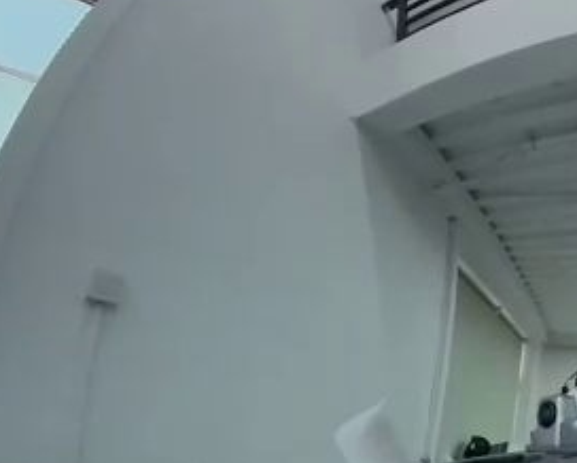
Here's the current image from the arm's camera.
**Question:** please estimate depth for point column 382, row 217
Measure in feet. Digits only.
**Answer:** 5.6

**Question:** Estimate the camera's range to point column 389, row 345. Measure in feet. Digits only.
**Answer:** 5.1

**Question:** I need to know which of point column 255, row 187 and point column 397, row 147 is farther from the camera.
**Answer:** point column 397, row 147

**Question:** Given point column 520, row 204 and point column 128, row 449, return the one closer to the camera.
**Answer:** point column 128, row 449

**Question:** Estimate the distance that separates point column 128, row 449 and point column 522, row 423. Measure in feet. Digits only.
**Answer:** 17.2

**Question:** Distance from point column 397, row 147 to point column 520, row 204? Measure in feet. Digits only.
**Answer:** 4.0

